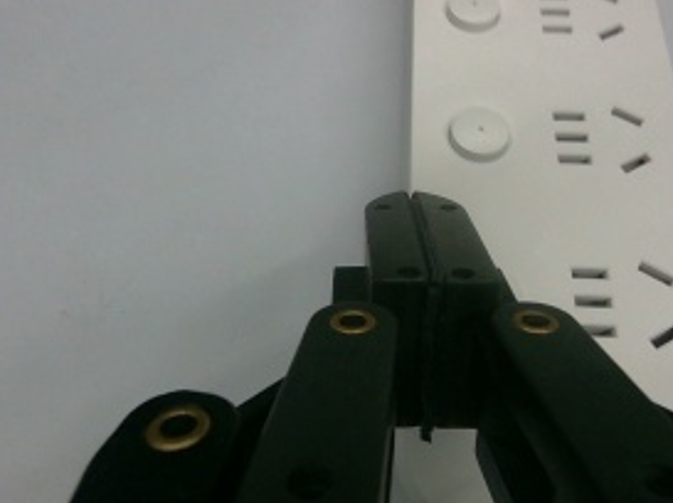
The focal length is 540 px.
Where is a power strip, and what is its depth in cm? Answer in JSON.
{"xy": [550, 144], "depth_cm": 13.3}
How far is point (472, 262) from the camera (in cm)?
8.4
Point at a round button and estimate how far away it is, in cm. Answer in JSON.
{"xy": [472, 8], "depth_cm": 15.1}
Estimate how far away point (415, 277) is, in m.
0.083
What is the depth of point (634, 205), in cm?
12.5
